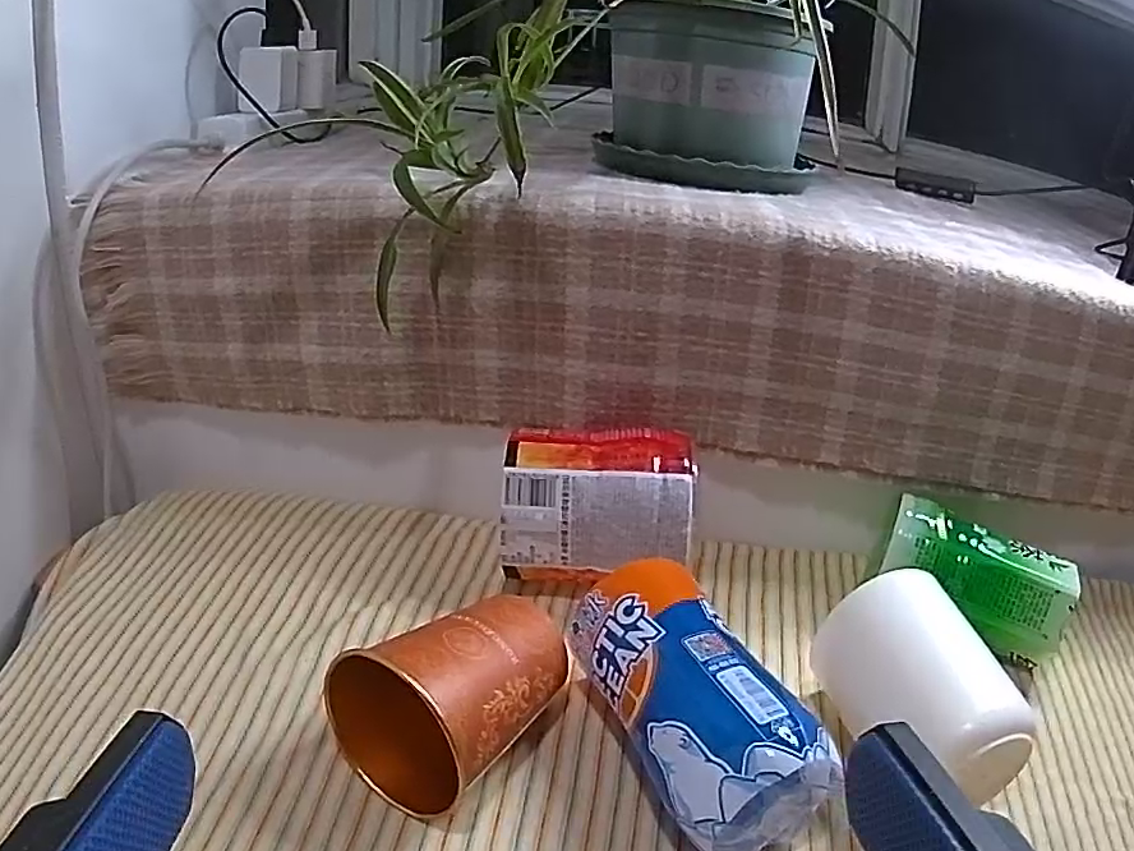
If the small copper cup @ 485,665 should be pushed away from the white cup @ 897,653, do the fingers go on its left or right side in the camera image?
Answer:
right
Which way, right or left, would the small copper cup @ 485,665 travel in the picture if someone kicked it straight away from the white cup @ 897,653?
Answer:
left
